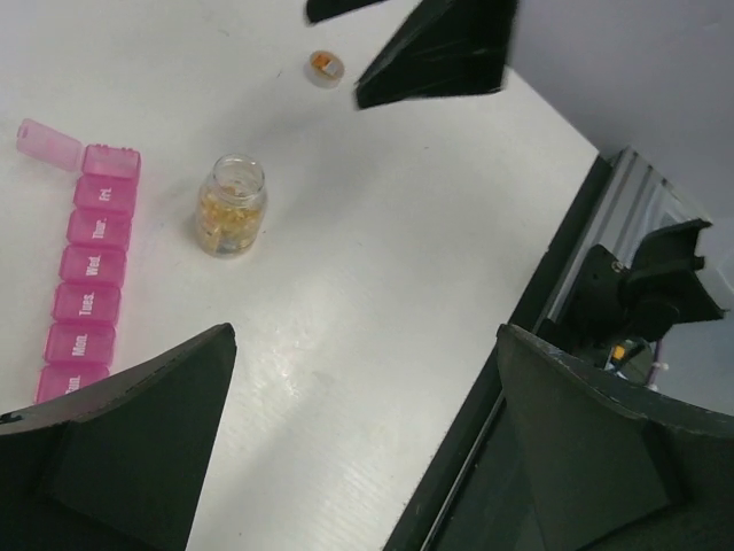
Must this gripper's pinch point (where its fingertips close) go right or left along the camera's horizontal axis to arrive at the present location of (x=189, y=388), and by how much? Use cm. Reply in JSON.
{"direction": "left", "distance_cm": 4.4}

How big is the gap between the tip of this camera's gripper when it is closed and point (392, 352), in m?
0.259

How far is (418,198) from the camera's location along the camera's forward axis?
0.474 m

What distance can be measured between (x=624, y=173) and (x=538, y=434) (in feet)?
2.082

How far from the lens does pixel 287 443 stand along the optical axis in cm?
34.5

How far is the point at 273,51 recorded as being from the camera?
469mm

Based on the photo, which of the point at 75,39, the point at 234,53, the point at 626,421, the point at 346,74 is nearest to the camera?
the point at 626,421

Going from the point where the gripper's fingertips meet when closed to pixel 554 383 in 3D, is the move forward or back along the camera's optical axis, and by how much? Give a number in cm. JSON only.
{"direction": "back", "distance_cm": 4.8}

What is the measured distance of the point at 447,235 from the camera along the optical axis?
0.471 metres

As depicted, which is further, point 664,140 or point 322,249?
point 664,140

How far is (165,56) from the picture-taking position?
0.419 metres

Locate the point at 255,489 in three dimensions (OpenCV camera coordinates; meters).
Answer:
(-0.083, 0.151, 0.326)

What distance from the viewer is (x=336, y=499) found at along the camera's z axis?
345 millimetres

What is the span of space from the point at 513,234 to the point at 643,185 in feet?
0.904

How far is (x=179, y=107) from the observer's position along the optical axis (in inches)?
16.03

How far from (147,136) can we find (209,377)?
33.5 cm

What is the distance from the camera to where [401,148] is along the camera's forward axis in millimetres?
488

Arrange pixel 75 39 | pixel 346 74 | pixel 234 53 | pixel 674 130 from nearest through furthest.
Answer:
1. pixel 75 39
2. pixel 234 53
3. pixel 346 74
4. pixel 674 130

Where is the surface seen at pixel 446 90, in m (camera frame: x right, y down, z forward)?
(0.043, -0.106, 0.248)

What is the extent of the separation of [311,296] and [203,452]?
0.272 meters

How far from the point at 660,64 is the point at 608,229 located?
217 millimetres

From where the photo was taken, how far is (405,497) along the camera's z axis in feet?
1.196

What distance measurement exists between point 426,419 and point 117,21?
461mm

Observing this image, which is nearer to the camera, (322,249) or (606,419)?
(606,419)

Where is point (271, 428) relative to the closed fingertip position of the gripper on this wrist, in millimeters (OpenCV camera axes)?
(-74, 95, 195)

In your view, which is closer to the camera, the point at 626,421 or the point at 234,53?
the point at 626,421

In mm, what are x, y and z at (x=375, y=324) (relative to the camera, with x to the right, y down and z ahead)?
(5, 37, 407)
